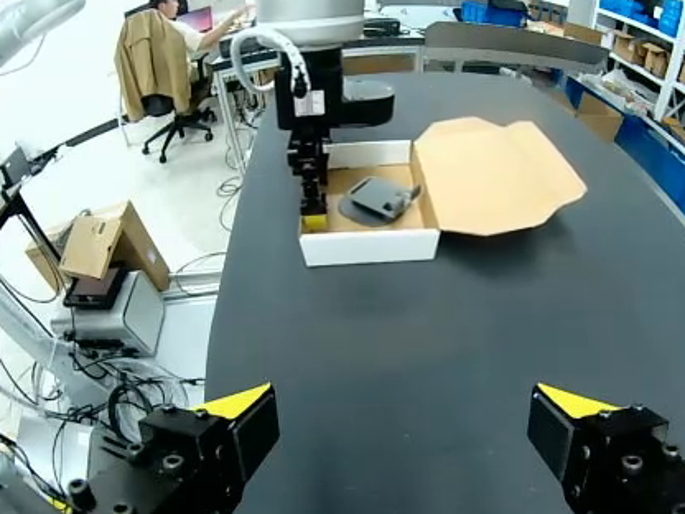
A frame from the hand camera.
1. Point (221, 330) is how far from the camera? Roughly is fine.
33 centimeters
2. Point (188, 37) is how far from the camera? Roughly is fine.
175 centimeters
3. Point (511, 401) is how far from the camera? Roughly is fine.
25 centimeters
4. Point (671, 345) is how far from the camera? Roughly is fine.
24 centimeters
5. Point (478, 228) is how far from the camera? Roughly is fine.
32 centimeters
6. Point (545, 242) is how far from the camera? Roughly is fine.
37 centimeters
